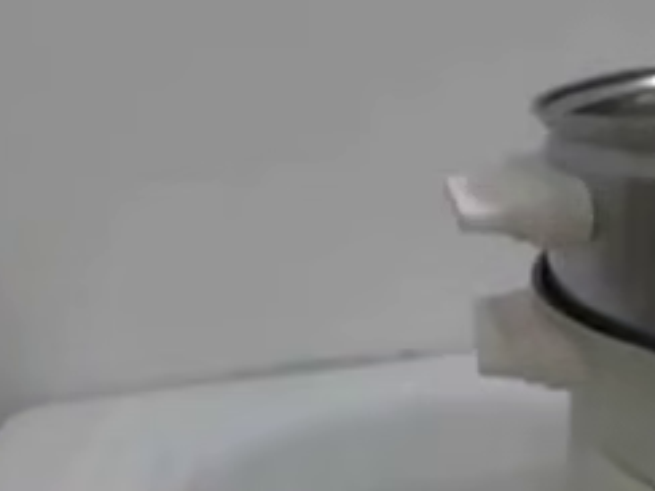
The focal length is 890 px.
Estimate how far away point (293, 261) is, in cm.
69.6
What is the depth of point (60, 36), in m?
0.640
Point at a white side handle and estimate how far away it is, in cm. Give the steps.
Position in the image: (519, 199)
Edges: (454, 210), (590, 195)
Span in pixels = √((590 - 454)² + (210 - 195)²) = 137 px
Real span ≈ 4.8 cm
Distance = focal length × real span / span in pixels = 890 × 4.8 / 137 = 31.2 cm
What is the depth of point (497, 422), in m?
0.587
